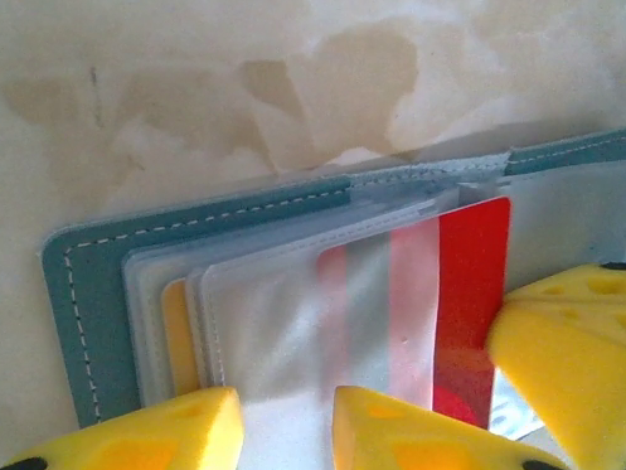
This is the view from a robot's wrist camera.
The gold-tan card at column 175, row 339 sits 25 millimetres from the gripper's fingertips.
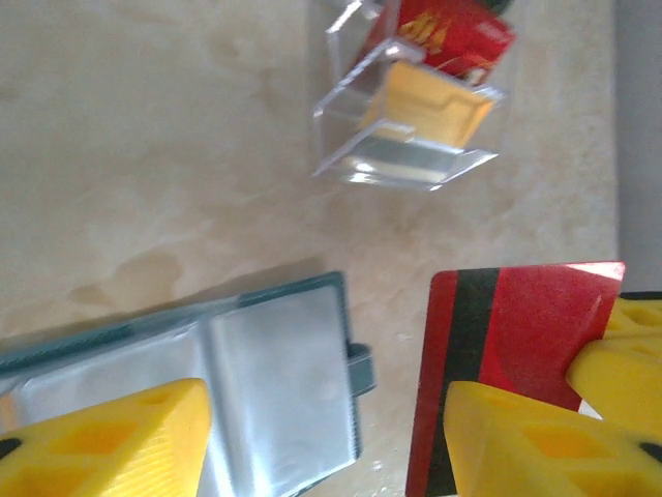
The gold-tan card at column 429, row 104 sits 164 millimetres from the gripper's fingertips.
